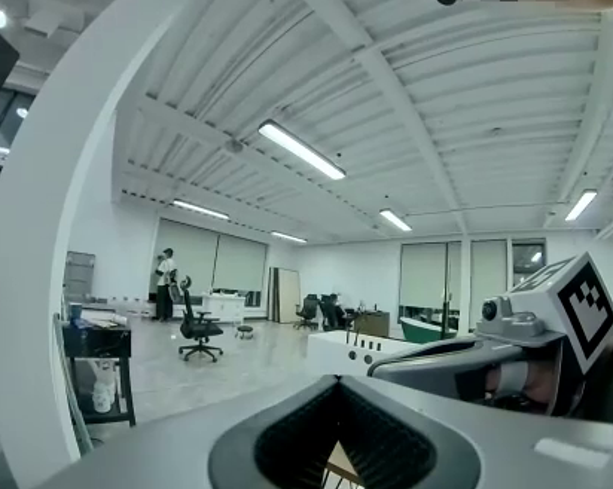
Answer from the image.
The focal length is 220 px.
| camera-to-point at [473, 81] distance (meters) | 1.32 |
| the point at [281, 344] depth estimate (meters) | 4.14 |
| depth at the point at [426, 263] (meters) | 4.57 |
| the point at [317, 277] depth from viewpoint (meters) | 5.28 |
| the point at [372, 128] distance from lens (meters) | 2.22 |
